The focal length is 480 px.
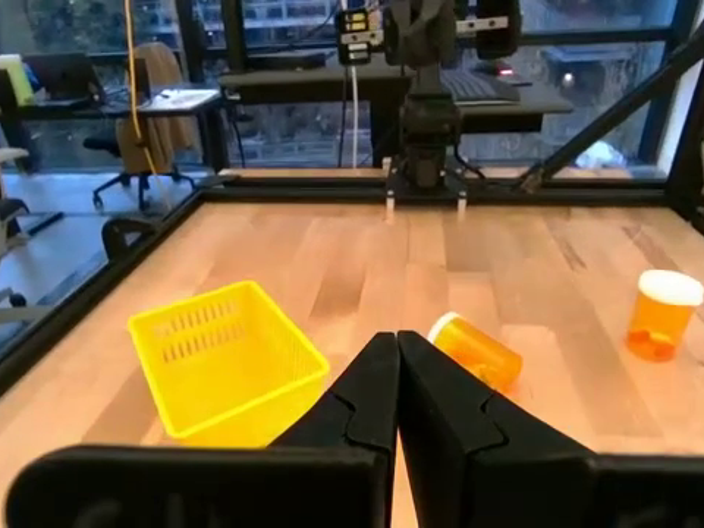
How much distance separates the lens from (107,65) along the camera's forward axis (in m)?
2.920

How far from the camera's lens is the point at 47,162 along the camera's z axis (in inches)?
131.44

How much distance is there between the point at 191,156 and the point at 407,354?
3.384 meters

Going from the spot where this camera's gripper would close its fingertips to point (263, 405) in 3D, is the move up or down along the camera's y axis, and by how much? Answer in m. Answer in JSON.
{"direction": "down", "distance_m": 0.071}

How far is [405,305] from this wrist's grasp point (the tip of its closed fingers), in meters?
0.393

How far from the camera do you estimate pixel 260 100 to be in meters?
1.082

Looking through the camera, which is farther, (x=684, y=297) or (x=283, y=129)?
(x=283, y=129)

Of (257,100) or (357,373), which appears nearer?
(357,373)

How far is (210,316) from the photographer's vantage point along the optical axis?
41.9cm

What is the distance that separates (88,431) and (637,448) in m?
0.403

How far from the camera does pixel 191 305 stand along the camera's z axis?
16.00 inches

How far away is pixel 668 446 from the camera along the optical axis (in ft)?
1.098

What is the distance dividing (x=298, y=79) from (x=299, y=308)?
69.8cm

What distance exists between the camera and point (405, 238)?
0.639m

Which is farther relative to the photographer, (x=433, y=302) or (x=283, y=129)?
(x=283, y=129)

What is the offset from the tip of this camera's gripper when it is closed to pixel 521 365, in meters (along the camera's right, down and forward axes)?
(0.125, 0.060, 0.265)

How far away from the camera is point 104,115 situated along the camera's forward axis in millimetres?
1904

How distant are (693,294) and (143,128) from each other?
1.985 meters

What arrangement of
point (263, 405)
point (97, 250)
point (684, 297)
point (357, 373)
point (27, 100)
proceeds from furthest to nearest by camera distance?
1. point (97, 250)
2. point (27, 100)
3. point (684, 297)
4. point (263, 405)
5. point (357, 373)

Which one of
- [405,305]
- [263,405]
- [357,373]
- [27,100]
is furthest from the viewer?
[27,100]

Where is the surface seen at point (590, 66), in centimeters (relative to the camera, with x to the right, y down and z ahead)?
(147.4, -122.3, 296.9)

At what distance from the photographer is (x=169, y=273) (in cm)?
57.4

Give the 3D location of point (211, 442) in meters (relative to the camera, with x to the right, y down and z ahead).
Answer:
(-0.089, 0.112, 0.295)

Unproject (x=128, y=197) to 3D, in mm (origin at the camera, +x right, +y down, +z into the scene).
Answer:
(-1534, -457, 3206)

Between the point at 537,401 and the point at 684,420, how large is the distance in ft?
0.341

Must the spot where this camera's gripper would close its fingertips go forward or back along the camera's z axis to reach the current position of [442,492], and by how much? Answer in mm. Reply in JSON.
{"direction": "back", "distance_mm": 42}

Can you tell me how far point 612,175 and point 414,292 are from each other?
47.5 cm
